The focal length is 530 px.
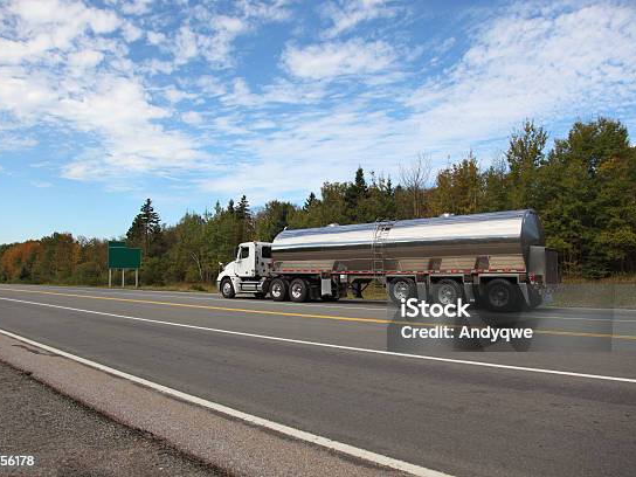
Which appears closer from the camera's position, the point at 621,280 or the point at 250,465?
the point at 250,465

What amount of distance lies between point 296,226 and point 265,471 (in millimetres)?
67906

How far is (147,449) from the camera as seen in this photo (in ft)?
15.3

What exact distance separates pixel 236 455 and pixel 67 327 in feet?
37.9

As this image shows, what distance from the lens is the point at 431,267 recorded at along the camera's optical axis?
1949 cm

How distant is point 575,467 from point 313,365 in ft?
15.4

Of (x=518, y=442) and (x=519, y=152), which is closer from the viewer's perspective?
(x=518, y=442)

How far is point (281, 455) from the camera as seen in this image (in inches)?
176

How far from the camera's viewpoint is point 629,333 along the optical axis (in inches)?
452

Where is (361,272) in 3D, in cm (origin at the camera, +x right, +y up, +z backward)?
(181, -143, -2194)

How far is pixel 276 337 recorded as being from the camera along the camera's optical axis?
11555mm

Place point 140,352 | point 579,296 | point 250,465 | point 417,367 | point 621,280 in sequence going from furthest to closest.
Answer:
point 621,280
point 579,296
point 140,352
point 417,367
point 250,465

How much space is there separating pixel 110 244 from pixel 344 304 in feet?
133

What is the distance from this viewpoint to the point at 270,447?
468 cm

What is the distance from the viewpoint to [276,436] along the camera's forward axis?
16.3 ft

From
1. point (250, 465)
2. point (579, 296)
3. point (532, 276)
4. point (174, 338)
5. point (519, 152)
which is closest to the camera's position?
point (250, 465)

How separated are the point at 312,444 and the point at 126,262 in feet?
180

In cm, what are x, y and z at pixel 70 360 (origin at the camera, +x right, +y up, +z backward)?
(-425, -210, -918)

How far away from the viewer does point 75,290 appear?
4001 centimetres

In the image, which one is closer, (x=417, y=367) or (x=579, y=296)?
(x=417, y=367)

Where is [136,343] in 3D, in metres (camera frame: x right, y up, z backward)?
(-3.81, -2.20, -11.18)

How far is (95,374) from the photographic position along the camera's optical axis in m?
7.92

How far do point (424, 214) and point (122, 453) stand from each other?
49305 millimetres
